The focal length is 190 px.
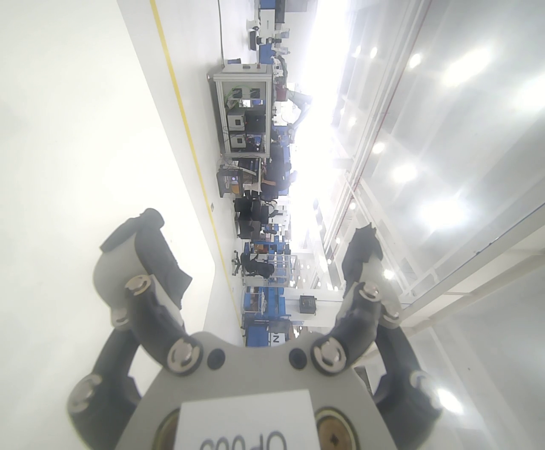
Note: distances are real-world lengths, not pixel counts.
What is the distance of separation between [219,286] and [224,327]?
103.6 cm

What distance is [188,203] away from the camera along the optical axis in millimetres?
645

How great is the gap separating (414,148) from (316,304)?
5423 millimetres

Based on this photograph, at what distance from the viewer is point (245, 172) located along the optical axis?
135.28 inches

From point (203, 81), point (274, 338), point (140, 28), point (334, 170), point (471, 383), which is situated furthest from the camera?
point (334, 170)

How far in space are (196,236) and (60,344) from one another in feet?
1.589

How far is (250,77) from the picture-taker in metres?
2.720

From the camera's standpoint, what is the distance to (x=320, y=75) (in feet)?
19.188

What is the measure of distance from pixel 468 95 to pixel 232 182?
180.25 inches

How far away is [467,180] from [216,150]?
15.484 feet

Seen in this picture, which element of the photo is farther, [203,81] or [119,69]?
[203,81]

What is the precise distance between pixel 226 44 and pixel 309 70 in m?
3.645

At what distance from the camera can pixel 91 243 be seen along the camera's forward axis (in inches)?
11.27

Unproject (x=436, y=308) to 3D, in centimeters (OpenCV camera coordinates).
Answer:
(429.1, 209.4, 467.8)

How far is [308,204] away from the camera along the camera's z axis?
7.207 metres

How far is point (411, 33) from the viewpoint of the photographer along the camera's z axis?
4.266m

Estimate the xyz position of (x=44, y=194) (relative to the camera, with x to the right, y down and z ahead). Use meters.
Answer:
(-0.257, -0.034, 0.223)

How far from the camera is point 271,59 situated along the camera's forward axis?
3230 mm

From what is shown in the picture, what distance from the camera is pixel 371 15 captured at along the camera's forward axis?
16.501ft

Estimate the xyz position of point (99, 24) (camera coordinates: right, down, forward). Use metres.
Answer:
(-0.251, -0.307, 0.293)

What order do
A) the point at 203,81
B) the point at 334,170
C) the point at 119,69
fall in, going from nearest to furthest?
the point at 119,69 → the point at 203,81 → the point at 334,170

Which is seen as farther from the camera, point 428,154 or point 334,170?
point 334,170
